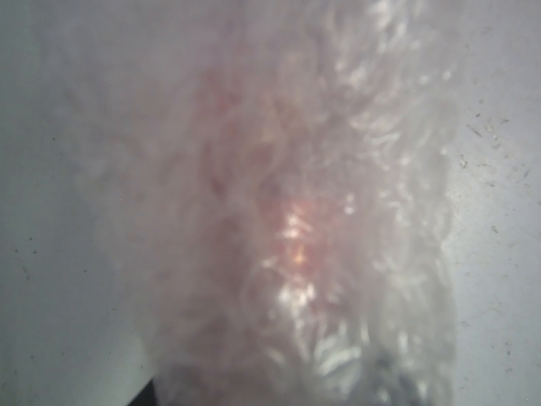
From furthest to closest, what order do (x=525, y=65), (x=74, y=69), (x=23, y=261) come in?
(x=23, y=261) > (x=74, y=69) > (x=525, y=65)

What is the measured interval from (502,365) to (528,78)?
0.394ft

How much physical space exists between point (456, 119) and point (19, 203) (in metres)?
0.233

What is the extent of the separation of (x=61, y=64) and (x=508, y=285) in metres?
0.237

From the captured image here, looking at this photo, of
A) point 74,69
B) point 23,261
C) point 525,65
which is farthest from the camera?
point 23,261

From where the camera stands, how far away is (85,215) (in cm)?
13.5

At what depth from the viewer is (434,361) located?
107 mm

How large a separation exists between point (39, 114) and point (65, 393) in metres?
0.168

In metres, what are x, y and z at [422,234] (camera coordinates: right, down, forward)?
(0.069, 0.013, 0.098)

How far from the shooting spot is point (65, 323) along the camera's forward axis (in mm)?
152

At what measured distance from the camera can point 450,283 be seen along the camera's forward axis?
101 mm

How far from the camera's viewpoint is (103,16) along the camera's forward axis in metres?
0.112

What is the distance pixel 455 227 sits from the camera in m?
0.097

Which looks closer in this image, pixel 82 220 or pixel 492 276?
pixel 492 276

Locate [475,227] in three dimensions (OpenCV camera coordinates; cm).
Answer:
(9.1, 1.0, 9.5)

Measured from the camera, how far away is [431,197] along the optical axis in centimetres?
9.5

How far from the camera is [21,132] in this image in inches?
5.26

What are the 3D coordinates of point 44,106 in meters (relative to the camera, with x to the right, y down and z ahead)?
(-0.120, -0.048, 0.128)

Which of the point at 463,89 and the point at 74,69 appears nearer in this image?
the point at 463,89

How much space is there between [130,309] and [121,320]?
0.011 meters

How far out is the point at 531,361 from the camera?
9.9 centimetres

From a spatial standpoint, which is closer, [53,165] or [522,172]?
[522,172]
